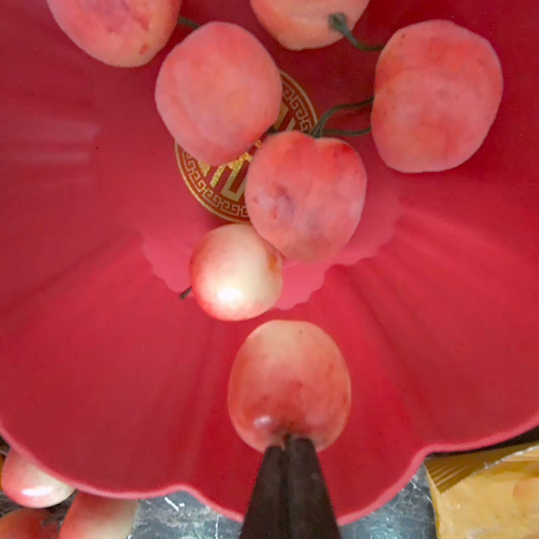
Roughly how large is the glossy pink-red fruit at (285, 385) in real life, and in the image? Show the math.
True size ≈ 3.4 cm
Endpoints: (228, 385), (351, 385)
Size in pixels = 351 − 228 = 123 px
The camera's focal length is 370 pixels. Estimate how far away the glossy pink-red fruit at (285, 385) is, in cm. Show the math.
Distance = focal length × true size ÷ size in pixels = 370 × 3.4 ÷ 123 = 10.2 cm
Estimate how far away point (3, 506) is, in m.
0.215
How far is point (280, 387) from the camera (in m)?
0.094
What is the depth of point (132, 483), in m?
0.137
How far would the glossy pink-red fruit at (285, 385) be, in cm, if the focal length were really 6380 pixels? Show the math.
Distance = focal length × true size ÷ size in pixels = 6380 × 3.4 ÷ 123 = 176.4 cm
